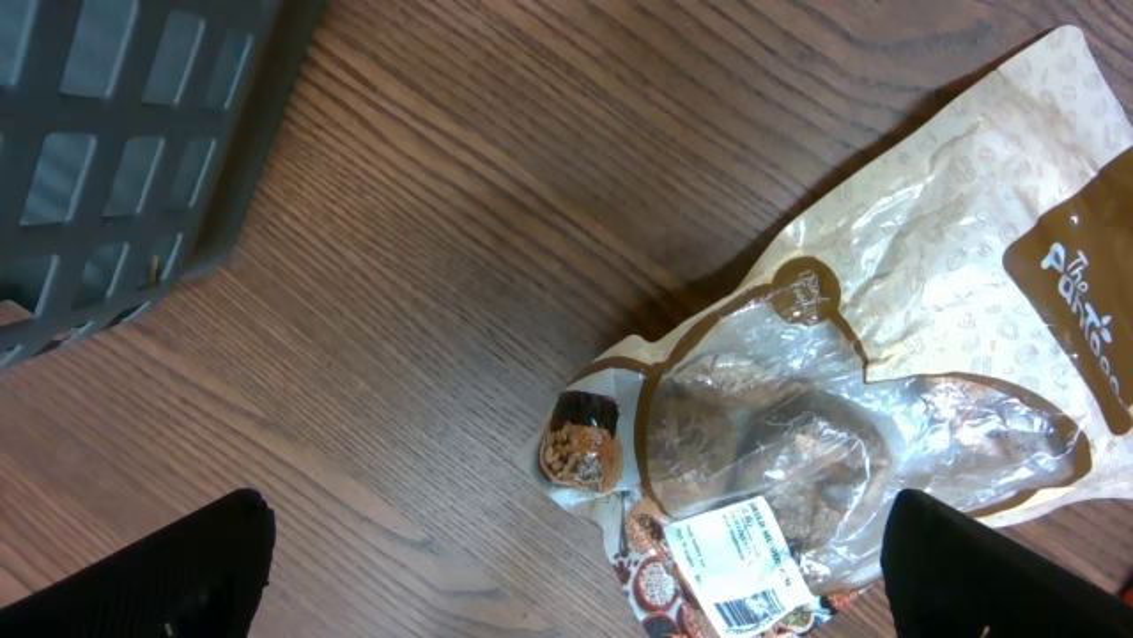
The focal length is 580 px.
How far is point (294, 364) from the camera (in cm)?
26.2
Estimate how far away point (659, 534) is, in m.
0.216
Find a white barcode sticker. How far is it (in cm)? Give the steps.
Position in the image: (737, 566)
Edge pixels: (692, 590), (784, 545)
Size in the image = sqrt((784 - 692)^2 + (590 - 545)^2) = 102 px
Actual size: about 3.8 cm
Depth = focal length * actual size / size in the image = 580 * 3.8 / 102 = 21.6 cm
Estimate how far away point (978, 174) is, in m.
0.173
